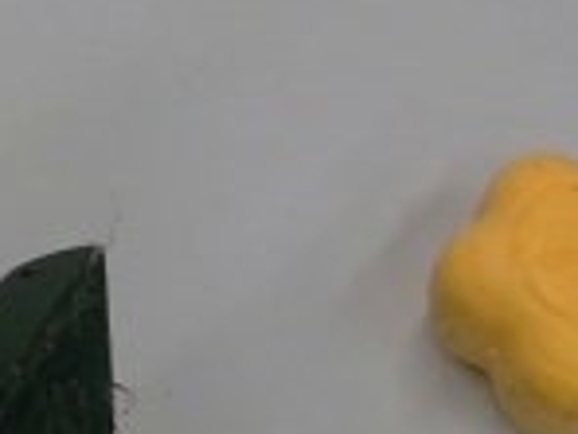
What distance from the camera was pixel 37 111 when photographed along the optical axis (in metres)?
0.245

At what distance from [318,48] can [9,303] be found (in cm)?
18.8

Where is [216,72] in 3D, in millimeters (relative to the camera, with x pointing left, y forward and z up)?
(22, 255, 43)

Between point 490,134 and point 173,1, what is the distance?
108 millimetres

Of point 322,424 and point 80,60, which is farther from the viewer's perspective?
point 80,60

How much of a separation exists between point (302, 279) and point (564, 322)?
6.9 centimetres

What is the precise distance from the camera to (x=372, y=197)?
9.06 inches

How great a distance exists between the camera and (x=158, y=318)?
0.682ft

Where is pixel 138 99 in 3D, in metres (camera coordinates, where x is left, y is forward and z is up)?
(0.044, 0.249, 0.034)

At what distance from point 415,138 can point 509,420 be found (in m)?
0.085

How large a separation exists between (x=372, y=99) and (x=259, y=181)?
0.146ft

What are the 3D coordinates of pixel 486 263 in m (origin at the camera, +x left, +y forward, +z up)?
(-0.042, 0.180, -0.010)

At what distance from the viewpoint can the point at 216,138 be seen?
0.240 m

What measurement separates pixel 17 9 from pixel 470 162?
149 millimetres

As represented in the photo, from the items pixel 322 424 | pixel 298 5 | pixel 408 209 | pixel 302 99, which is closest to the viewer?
pixel 322 424

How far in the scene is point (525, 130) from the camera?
0.244 meters

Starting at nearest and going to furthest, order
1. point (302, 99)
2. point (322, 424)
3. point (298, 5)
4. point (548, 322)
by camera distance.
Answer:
point (548, 322) < point (322, 424) < point (302, 99) < point (298, 5)

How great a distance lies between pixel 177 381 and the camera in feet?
0.652

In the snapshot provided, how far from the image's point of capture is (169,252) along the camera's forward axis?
21.9 centimetres

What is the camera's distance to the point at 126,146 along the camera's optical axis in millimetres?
238

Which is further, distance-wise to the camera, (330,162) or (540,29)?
(540,29)

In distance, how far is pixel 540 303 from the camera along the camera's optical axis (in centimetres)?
17.4

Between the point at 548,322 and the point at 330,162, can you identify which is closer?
the point at 548,322
